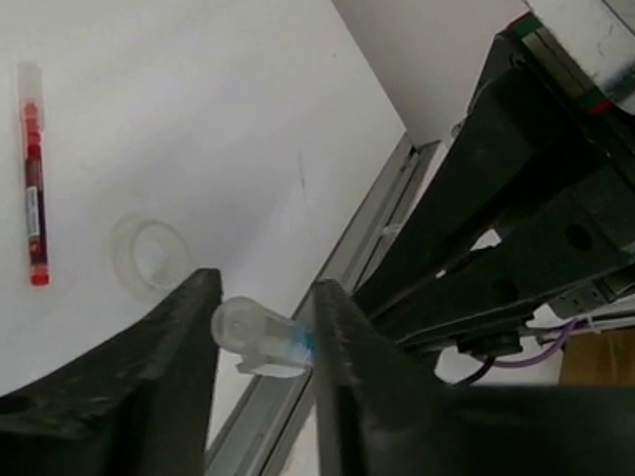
Quick one: the spot at pixel [513, 151] or the spot at pixel [505, 468], which is farther out from the camera?
Answer:
The spot at pixel [513, 151].
Taking 0.2 meters as the threshold, is the spot at pixel [72, 281] beyond it from the camera? (yes/no)
Answer:
Yes.
Which is closer: the spot at pixel [398, 319], the spot at pixel [204, 91]?
Answer:
The spot at pixel [398, 319].
How far apart are the spot at pixel [513, 151] and the spot at pixel [505, 468] in real space, point to point (metres)? Roughly is fine.
Answer:
0.14 meters.
The spot at pixel [116, 261] and the spot at pixel [580, 179]: which one is nearer to the camera?
Answer:
The spot at pixel [580, 179].
